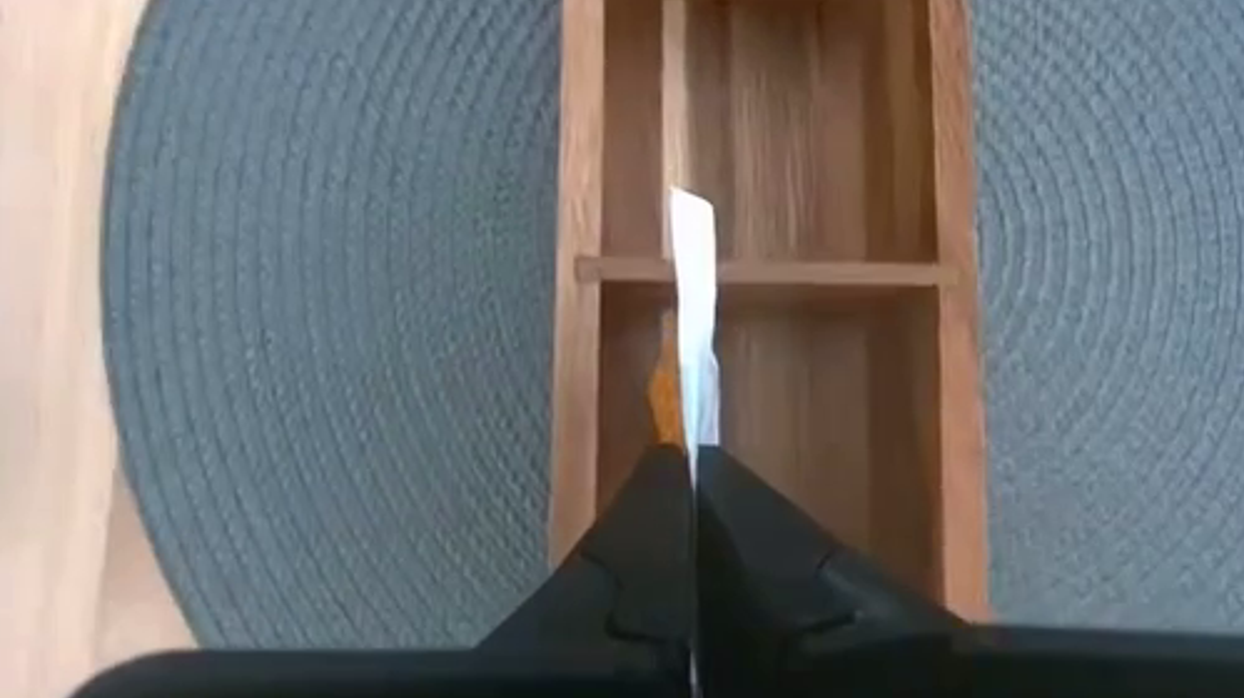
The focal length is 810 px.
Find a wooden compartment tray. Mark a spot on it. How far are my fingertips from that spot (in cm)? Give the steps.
Where the fingertips would meet: pixel (683, 482), depth ≈ 10.9 cm
Wooden compartment tray: pixel (766, 11), depth ≈ 19.6 cm
Ahead = object depth - fingertip depth = 19.6 - 10.9 = 8.7 cm
Right of the fingertips ≈ 2.9 cm
Down from the fingertips ≈ -10.0 cm
Straight-line distance = √(ahead² + right² + down²) = √(8.7² + 2.9² + (-10.0)²) = 13.6 cm
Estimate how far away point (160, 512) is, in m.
0.19
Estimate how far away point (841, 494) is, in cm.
18.2
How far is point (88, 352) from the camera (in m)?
0.19
